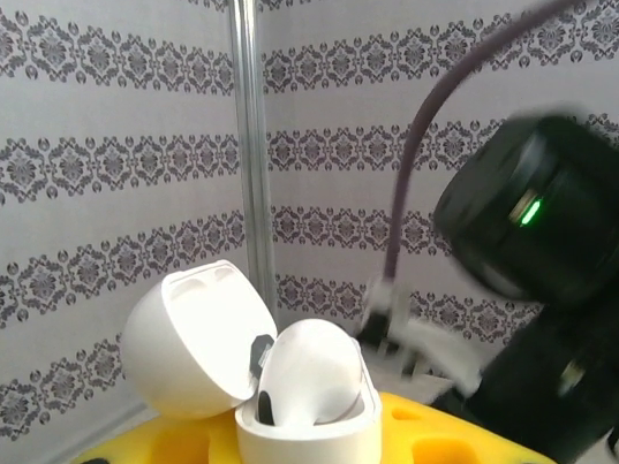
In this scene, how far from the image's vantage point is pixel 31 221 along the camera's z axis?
51.7cm

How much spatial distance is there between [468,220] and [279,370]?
13.2cm

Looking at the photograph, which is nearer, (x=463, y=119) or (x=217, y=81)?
(x=463, y=119)

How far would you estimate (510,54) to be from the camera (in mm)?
604

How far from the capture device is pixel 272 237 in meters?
0.86

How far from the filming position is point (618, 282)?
0.611 ft

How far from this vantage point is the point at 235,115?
810mm

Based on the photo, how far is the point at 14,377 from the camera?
0.51 meters

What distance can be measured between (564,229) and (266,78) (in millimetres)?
707

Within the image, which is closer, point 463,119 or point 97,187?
point 97,187

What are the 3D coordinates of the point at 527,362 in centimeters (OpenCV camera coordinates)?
(10.0, 6.0, 20.4)

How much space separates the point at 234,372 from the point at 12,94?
1.825 feet

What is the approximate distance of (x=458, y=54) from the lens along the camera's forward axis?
2.091 ft

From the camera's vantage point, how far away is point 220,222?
2.611 ft

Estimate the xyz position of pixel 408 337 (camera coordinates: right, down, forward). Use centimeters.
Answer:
(5.3, 5.6, 23.8)

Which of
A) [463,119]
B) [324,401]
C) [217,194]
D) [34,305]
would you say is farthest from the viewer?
[217,194]

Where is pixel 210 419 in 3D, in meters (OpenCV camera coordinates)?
(-0.016, 0.031, 0.072)

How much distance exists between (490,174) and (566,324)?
0.08 metres

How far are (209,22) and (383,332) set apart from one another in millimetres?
666

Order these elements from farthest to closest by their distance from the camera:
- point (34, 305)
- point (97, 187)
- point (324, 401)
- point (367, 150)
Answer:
point (367, 150) > point (97, 187) > point (34, 305) > point (324, 401)

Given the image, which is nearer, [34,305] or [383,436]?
[383,436]

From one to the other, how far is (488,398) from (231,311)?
0.18m

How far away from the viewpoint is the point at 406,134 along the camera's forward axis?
0.70 meters
